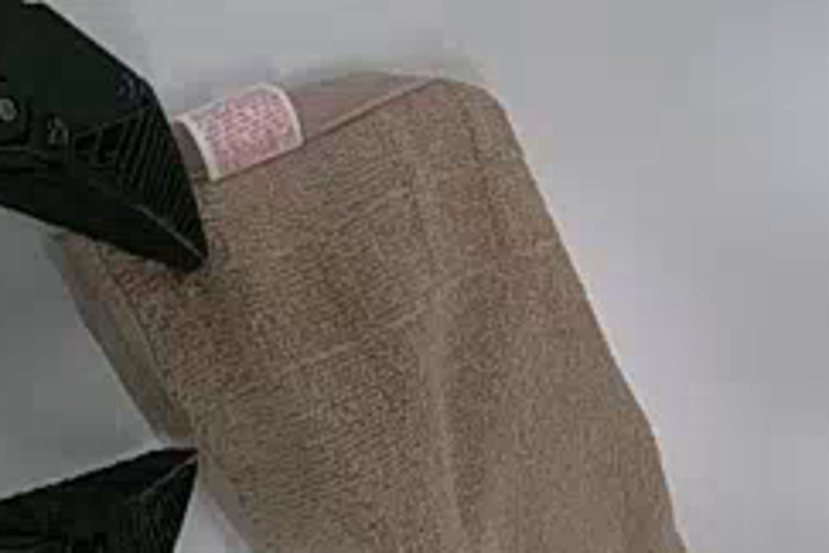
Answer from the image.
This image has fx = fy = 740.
**Give me the width of the small tag, please. I need it in centimeters. Leave out the unit.**
1.8

**Q: distance between the cloth near (380, 370) and the small tag near (243, 128)? I need it in centimeters. Leave out the unit.**
7.5

**What's the camera depth reading for the small tag? I need it in centimeters. Leave out the unit.**
19.1

**Depth to the cloth, please. I need it in centimeters. Leave out the unit.**
21.3

**What's the span of the small tag along its longest direction? I need it in centimeters. Leave out the unit.**
2.7

